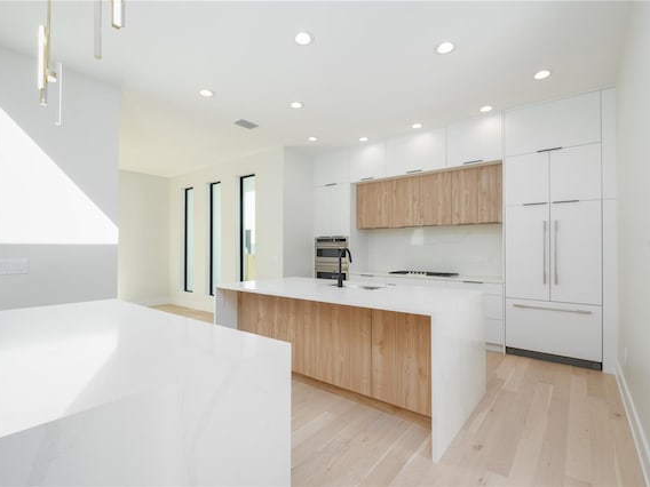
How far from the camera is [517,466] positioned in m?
1.74

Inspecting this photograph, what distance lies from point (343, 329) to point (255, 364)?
164 centimetres

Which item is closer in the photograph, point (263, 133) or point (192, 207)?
point (263, 133)

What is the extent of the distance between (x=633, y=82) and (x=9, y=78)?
14.5ft

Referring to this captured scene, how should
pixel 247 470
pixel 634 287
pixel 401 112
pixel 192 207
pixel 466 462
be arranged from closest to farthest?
pixel 247 470 < pixel 466 462 < pixel 634 287 < pixel 401 112 < pixel 192 207

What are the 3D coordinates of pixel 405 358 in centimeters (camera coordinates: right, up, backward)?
(53, -76, -219)

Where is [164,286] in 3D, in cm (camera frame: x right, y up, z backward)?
(-334, -89, -685)

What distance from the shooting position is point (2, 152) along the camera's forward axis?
2.44 meters

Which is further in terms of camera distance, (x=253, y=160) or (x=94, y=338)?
(x=253, y=160)

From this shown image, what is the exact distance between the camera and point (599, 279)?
10.3ft

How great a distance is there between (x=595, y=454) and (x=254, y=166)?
5057 mm

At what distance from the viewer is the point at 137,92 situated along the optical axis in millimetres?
3222

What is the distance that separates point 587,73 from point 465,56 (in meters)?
1.20

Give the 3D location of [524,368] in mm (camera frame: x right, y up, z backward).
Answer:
(1915, -1204, -3193)

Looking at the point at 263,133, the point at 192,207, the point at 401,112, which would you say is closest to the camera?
the point at 401,112

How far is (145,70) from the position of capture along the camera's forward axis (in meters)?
2.83

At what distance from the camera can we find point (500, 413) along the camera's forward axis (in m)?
2.30

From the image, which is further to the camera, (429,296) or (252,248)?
(252,248)

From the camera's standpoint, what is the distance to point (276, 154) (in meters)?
5.06

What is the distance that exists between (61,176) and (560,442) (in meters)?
4.01

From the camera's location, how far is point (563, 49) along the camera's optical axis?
2577mm

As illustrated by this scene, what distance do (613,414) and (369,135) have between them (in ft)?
12.2

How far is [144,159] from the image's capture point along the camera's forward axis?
561cm
